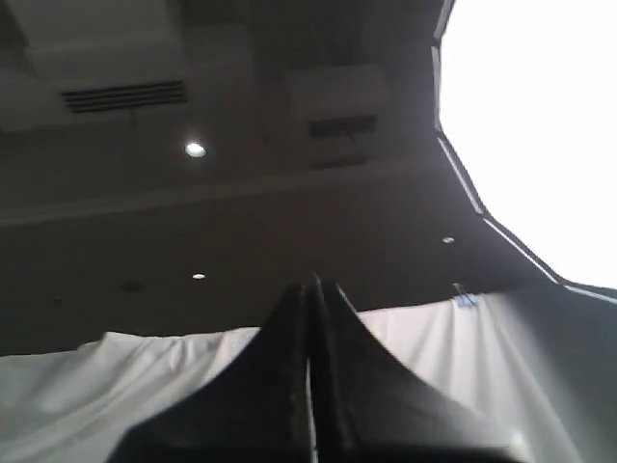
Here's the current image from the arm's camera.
Would the white cloth at pixel x=96, y=375 be farther from the viewpoint than point x=421, y=170? Return a boolean. It may not be in the frame, in which case answer can't see it.
False

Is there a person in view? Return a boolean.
False

Is the small lamp at pixel x=197, y=149 nearer to the camera than point x=119, y=318, or the other way round? It may not be in the frame, in which case answer can't see it.
small lamp at pixel x=197, y=149

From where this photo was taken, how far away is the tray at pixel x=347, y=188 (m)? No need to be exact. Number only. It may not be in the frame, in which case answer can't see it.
can't see it

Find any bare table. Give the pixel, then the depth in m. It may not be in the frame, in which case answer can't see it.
can't see it

